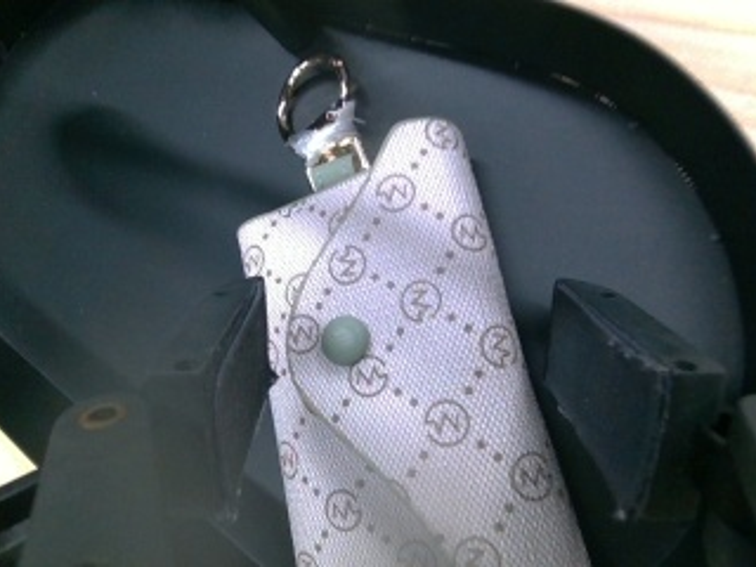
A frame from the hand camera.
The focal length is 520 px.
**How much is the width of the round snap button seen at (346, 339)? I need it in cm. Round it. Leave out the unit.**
1

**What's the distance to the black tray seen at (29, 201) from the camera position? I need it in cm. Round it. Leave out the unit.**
20

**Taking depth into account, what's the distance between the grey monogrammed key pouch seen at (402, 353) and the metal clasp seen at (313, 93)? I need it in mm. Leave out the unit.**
90

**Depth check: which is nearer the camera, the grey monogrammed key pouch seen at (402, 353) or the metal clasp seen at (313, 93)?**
grey monogrammed key pouch

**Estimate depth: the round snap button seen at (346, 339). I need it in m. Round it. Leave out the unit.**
0.11

